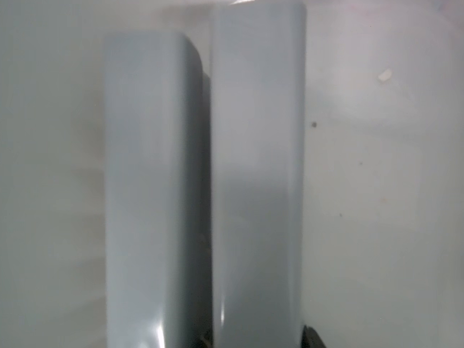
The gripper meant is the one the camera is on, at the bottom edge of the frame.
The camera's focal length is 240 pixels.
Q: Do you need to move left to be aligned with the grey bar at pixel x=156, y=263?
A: yes
